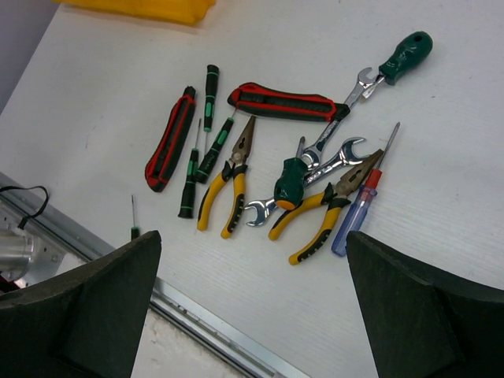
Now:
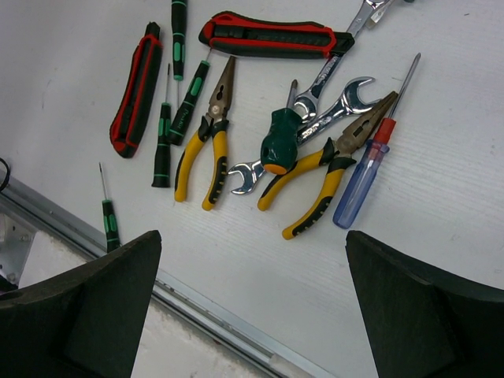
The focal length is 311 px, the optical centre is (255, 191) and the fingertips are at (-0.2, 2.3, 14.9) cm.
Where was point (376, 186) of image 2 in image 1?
[366, 223]
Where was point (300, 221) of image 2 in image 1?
[304, 249]
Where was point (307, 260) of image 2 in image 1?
[309, 283]
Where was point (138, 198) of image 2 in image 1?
[164, 226]
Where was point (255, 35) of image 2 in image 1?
[273, 101]
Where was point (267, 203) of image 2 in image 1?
[276, 234]
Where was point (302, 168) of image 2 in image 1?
[307, 206]
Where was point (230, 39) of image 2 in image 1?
[253, 103]
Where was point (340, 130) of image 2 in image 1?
[338, 177]
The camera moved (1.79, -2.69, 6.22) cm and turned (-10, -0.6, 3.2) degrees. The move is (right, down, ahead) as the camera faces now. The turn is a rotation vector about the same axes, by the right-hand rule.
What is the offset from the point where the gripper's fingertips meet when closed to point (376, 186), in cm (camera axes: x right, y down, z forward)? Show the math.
In image 1: (366, 223)
Lens distortion: small
With the camera's turn undone = (366, 223) rotated by (10, 0.6, -3.2) degrees = (370, 162)
Shift in y = 162 - 186 = -24 px
Pixels from centre = 162 - 191 = -29 px
Depth = (focal length * move down - pixels from centre * move ahead) / shift = (311 * (-2.69) - (-29) * 6.22) / (-24) = (-836.59 - (-180.38)) / (-24) = -656.21 / (-24) = 27.3 cm
Right of the camera = (x - centre x) * depth / focal length = (376 - 255) * 27.3 / 311 = 10.6 cm
Down from the camera = (y - centre y) * depth / focal length = (186 - 191) * 27.3 / 311 = -0.4 cm
Offset = (right, down, depth) - fingertips = (10.6, -0.4, 27.3) - (-0.2, 2.3, 14.9) = (10.8, -2.7, 12.4) cm
Between the fingers? no
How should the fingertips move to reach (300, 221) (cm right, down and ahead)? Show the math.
In image 1: (304, 249)
Lens distortion: small
With the camera's turn undone = (304, 249) rotated by (10, 0.6, -3.2) degrees = (308, 191)
Shift in y = 191 - 221 = -30 px
Pixels from centre = 191 - 191 = 0 px
Depth = (focal length * move down - pixels from centre * move ahead) / shift = (311 * (-2.69) - 0 * 6.22) / (-30) = (-836.59 - 0) / (-30) = -836.59 / (-30) = 27.9 cm
Right of the camera = (x - centre x) * depth / focal length = (300 - 255) * 27.9 / 311 = 4.0 cm
Down from the camera = (y - centre y) * depth / focal length = (221 - 191) * 27.9 / 311 = 2.7 cm
Offset = (right, down, depth) - fingertips = (4.0, 2.7, 27.9) - (-0.2, 2.3, 14.9) = (4.2, 0.4, 13.0) cm
Between the fingers? no
